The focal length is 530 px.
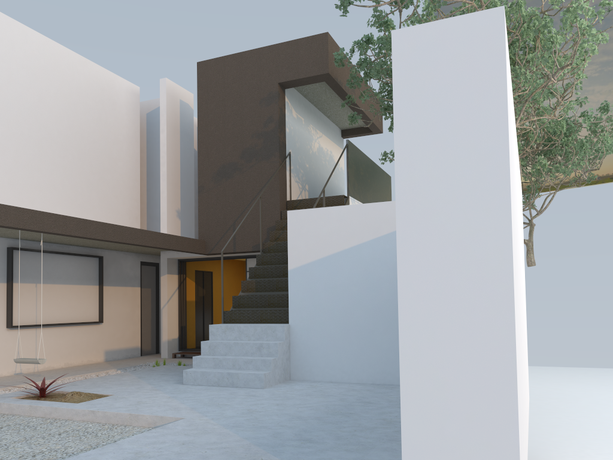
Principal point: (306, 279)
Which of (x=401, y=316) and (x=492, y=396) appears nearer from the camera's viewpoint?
(x=492, y=396)

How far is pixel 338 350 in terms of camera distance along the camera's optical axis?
672 centimetres

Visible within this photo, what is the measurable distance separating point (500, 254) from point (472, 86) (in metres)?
0.74

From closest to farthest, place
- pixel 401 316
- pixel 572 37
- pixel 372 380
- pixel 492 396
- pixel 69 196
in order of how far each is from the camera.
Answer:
pixel 492 396 < pixel 401 316 < pixel 372 380 < pixel 572 37 < pixel 69 196

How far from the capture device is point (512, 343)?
7.13 feet

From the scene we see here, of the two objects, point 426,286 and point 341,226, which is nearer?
point 426,286

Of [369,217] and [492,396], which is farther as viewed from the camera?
[369,217]

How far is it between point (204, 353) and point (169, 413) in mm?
2168

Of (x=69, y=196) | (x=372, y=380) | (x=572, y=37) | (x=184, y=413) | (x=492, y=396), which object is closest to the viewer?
(x=492, y=396)

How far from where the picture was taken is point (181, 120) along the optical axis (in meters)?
11.4

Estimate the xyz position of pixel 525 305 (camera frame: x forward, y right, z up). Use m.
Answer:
(5.42, 2.24, -0.26)

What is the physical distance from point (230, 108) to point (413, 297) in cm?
854

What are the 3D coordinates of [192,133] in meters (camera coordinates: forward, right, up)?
(11.79, -2.54, 3.27)

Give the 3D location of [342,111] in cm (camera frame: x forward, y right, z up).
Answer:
(1158, 78, 368)

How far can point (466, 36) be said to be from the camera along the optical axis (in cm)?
229

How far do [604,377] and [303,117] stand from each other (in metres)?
8.67

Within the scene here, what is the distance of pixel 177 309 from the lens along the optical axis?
1109cm

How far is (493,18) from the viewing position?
7.37 feet

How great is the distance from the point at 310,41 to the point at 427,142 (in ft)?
26.0

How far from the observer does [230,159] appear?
994 cm

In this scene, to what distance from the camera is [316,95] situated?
10650mm

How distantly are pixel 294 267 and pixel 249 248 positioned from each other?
289cm

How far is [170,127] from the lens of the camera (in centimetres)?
1106
